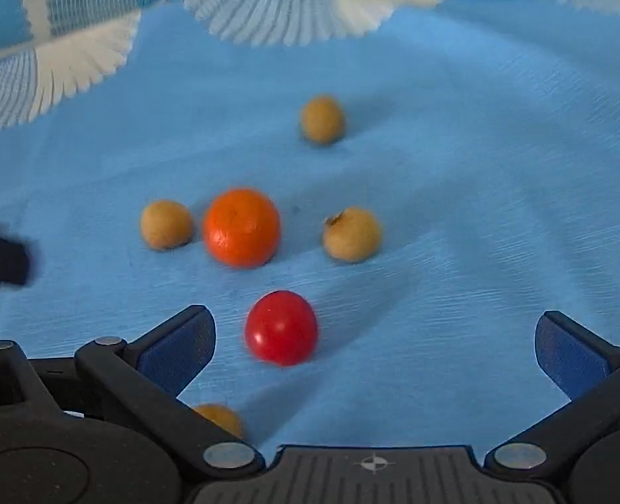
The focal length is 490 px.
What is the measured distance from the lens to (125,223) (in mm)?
266

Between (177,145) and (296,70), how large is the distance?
99mm

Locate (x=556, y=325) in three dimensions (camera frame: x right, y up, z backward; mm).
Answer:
(61, -20, -113)

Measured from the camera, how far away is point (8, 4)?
1.274 ft

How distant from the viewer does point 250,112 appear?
309 mm

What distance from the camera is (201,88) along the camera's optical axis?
1.107 ft

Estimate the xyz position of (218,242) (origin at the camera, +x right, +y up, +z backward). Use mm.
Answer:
(-41, 4, -222)

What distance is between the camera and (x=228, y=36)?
14.76 inches

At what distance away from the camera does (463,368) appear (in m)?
0.178

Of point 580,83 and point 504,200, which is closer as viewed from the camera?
point 504,200

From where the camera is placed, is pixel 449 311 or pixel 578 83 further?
pixel 578 83

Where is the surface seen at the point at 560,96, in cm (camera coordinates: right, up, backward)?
(14.7, 9.0, -25.6)

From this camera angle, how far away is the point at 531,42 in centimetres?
27.8

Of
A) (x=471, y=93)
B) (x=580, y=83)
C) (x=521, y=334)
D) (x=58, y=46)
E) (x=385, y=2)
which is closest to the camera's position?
(x=521, y=334)

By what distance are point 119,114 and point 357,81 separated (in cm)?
17.6

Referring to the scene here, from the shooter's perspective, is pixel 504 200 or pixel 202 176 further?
pixel 202 176

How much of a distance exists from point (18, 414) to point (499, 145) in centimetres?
25.1

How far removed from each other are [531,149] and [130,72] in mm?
312

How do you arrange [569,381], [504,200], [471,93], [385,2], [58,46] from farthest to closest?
[58,46], [385,2], [471,93], [504,200], [569,381]

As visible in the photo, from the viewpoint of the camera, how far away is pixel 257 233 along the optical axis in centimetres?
21.9

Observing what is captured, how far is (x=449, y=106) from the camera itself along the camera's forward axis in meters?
0.277

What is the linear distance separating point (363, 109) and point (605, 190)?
14.9 cm

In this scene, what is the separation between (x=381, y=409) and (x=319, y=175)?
0.133 metres
